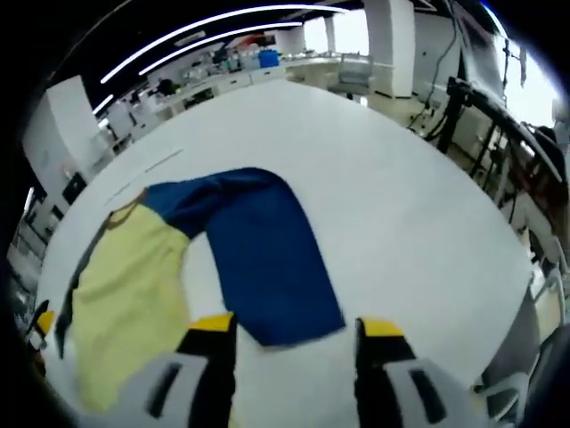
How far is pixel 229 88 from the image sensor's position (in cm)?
161.1

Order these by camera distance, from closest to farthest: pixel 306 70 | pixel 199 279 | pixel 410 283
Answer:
pixel 410 283, pixel 199 279, pixel 306 70

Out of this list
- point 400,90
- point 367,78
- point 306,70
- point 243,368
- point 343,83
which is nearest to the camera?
point 243,368

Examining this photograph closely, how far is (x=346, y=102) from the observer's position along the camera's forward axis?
1.306 feet

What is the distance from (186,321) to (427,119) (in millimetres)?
3248

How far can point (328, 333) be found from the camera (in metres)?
0.124

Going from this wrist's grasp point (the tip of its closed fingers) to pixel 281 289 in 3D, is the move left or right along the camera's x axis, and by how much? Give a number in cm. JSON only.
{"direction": "left", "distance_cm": 2.1}

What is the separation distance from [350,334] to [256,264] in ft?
0.324

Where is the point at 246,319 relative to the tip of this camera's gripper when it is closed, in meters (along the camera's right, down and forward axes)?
(-0.049, 0.015, 0.006)

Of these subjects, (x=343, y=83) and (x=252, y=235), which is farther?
(x=343, y=83)

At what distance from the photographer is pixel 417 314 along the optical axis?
118 millimetres

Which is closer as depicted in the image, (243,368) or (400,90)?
(243,368)

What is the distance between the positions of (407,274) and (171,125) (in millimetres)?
914

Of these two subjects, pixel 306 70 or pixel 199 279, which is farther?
pixel 306 70

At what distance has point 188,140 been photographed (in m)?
0.394

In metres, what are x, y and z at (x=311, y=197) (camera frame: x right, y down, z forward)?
(0.020, -0.037, 0.205)

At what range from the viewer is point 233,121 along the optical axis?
0.402 m

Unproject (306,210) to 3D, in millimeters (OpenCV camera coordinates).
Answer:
(14, -21, 195)

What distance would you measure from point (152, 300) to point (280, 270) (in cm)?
14.6

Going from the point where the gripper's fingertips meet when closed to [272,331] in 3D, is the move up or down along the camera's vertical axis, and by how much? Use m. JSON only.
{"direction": "down", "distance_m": 0.021}

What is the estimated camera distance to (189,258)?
18.1 centimetres

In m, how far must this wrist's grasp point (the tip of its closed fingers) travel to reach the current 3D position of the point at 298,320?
0.015

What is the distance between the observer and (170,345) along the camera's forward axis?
12.3cm

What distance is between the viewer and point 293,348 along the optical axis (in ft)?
0.398

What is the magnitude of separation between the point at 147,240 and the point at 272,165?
204mm

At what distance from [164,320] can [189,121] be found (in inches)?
26.64

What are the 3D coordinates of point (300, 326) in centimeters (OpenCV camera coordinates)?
(0.6, 7.2, 12.8)
